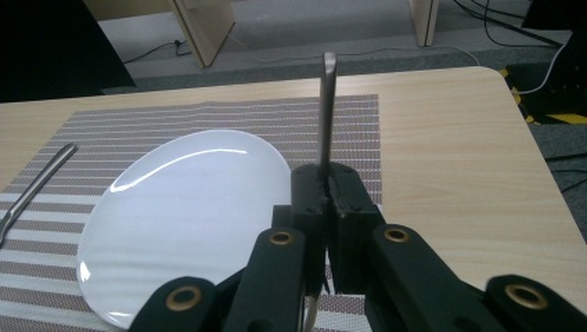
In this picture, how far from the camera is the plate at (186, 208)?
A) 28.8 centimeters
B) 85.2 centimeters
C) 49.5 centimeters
A
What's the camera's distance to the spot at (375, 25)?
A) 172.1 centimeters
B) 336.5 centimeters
A
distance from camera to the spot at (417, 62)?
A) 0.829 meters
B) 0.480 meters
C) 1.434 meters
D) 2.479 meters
C
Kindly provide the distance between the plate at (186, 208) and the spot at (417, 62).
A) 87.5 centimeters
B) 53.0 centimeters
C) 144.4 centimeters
C
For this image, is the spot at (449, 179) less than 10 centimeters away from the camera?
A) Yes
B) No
B
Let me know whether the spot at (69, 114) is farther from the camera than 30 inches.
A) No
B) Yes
A
